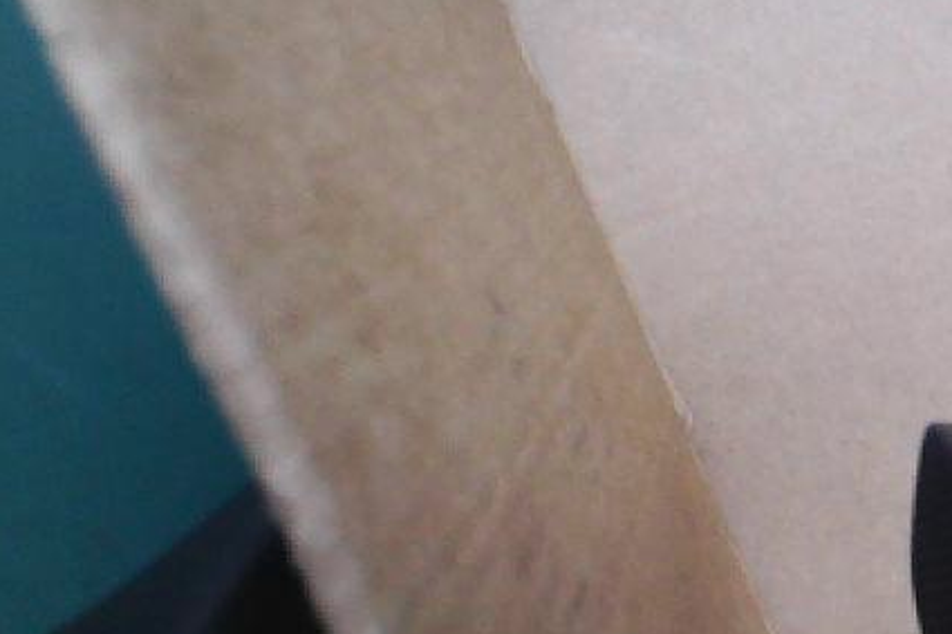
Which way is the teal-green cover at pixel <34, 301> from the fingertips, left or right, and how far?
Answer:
Measured left/right from the fingertips, the teal-green cover at pixel <34, 301> sits 9.1 centimetres to the left.
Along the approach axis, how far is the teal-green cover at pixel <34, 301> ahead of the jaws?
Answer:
Along where the gripper points, the separation between its tips and the teal-green cover at pixel <34, 301> is 5.4 centimetres.
